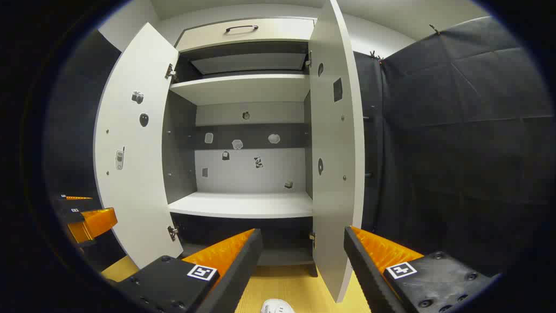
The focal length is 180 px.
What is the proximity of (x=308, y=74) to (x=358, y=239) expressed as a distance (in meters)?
0.53

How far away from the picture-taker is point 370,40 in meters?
1.04

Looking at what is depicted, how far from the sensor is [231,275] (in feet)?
0.25

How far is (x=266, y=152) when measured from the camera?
28.22 inches

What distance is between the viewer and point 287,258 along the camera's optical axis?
472 mm

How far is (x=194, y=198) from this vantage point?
0.57 meters

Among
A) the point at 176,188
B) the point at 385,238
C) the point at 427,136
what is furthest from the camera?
the point at 385,238

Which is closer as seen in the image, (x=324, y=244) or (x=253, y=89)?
(x=324, y=244)

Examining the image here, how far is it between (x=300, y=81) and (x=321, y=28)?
0.23 m

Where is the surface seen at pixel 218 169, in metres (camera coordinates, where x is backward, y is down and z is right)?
(-0.716, 0.063, -0.259)

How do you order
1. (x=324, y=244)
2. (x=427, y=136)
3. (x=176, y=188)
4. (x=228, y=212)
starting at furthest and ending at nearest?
1. (x=427, y=136)
2. (x=176, y=188)
3. (x=228, y=212)
4. (x=324, y=244)

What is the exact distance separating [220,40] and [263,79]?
0.26 meters

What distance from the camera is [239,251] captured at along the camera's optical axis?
0.366 feet

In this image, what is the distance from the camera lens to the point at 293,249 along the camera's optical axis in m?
0.53

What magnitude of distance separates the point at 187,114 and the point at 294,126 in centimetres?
46.3

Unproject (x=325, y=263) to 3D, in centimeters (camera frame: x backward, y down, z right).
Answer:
(-31.2, 27.9, 9.9)

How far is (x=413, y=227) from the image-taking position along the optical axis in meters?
0.66

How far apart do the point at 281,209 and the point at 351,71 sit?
16.99 inches

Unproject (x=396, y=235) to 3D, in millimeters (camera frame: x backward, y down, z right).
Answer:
(-772, 567, 706)

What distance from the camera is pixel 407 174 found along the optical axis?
76.9 centimetres

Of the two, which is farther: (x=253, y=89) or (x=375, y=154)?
(x=375, y=154)

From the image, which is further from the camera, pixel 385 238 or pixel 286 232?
pixel 385 238

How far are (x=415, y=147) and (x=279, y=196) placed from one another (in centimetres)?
78.6
